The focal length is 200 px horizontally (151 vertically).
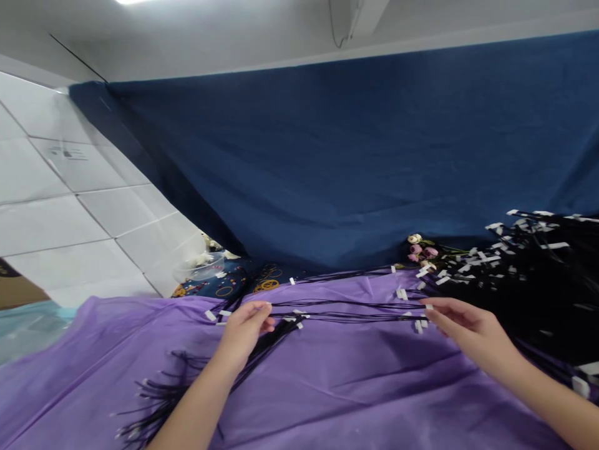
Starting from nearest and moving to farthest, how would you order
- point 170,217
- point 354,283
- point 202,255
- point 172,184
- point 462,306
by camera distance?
point 462,306 → point 354,283 → point 172,184 → point 170,217 → point 202,255

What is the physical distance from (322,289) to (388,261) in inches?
8.16

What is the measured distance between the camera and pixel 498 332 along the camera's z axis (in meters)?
0.214

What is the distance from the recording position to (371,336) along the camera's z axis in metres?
0.331

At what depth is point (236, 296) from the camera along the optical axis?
1.749ft

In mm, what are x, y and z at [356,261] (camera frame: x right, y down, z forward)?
(155, 128, 517)

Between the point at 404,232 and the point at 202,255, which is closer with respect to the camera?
the point at 404,232

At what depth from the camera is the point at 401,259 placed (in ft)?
1.688

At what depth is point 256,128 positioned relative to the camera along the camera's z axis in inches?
19.65

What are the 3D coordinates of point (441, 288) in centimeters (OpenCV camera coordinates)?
(30.5, 17.8, 39.4)

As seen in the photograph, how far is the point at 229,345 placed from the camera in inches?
11.11

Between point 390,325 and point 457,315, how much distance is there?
0.127 m

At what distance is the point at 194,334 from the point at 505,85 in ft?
3.391

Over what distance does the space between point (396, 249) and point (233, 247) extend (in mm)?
514

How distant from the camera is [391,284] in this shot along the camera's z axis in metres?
0.449

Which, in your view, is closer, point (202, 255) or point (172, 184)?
point (172, 184)

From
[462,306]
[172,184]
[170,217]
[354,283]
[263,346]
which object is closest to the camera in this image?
[462,306]

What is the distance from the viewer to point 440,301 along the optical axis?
0.887ft

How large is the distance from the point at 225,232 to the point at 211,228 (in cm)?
4.3

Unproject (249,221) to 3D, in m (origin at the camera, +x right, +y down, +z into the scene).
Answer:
(-0.131, -0.015, 0.542)

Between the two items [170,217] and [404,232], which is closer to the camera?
[404,232]

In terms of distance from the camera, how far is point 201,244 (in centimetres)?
80.7

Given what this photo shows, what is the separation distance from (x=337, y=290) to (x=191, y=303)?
1.238ft
